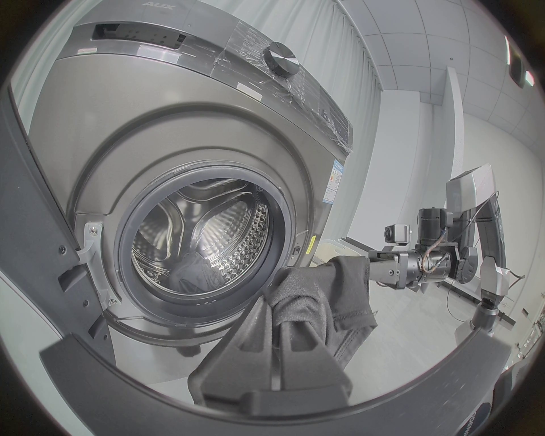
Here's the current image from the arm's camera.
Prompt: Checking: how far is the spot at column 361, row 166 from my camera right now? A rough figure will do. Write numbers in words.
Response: one hundred eighty-six centimetres

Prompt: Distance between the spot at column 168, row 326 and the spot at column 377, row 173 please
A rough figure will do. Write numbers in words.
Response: two hundred sixty-eight centimetres

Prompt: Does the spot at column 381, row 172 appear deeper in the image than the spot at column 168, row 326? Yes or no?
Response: yes

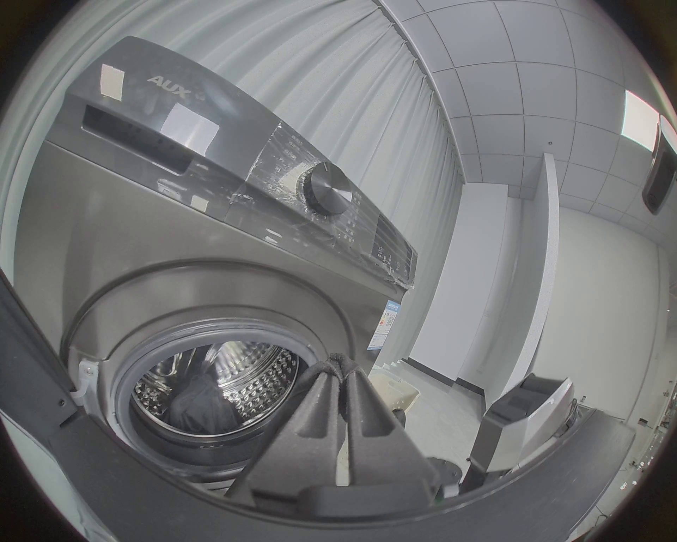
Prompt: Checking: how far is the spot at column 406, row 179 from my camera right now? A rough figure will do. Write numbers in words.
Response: one hundred twenty centimetres

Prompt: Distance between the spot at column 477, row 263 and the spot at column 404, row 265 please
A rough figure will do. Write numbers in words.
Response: two hundred thirty-six centimetres

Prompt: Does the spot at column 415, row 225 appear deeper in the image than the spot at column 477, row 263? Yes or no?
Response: no

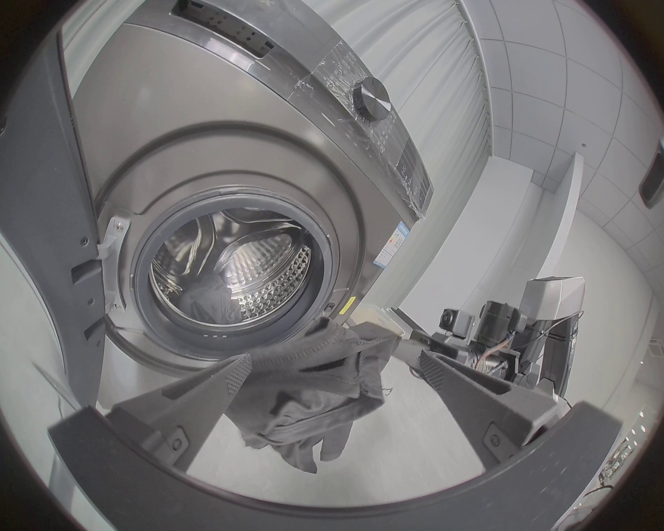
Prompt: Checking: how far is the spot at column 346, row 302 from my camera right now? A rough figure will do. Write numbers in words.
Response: forty-one centimetres

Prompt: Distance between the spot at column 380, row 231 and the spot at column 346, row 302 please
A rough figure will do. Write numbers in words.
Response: eighteen centimetres

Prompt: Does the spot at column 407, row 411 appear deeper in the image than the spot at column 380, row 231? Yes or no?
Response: yes

